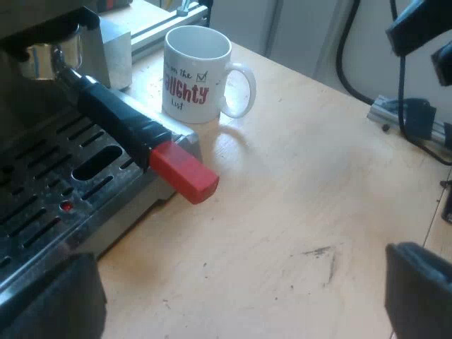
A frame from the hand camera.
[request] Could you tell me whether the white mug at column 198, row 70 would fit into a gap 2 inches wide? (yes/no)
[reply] No.
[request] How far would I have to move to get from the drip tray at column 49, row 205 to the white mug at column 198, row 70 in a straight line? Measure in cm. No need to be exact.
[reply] 23
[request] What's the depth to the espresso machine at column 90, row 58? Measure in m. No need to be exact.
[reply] 0.45
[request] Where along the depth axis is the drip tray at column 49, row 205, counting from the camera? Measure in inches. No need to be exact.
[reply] 14
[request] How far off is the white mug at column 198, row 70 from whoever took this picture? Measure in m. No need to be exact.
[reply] 0.50
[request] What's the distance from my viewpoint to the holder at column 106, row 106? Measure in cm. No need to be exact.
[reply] 30
